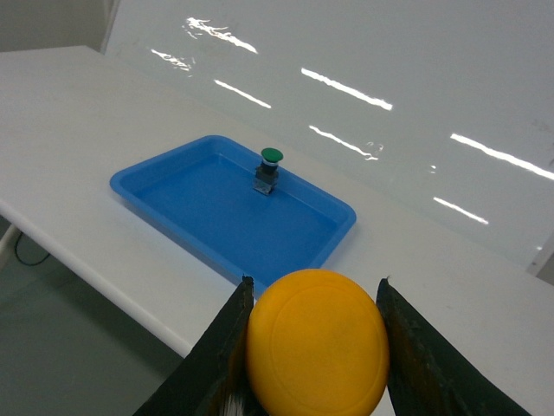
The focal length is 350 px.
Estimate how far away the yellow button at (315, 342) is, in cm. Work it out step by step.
Physical span: about 3.5 cm
Endpoints: (247, 342), (387, 342)
Span in pixels = 387 - 247 = 140 px
Distance from the camera = focal length * physical span / span in pixels = 350 * 3.5 / 140 = 8.8 cm
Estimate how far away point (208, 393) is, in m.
0.062
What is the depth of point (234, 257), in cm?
47.9
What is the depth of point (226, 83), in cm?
82.6
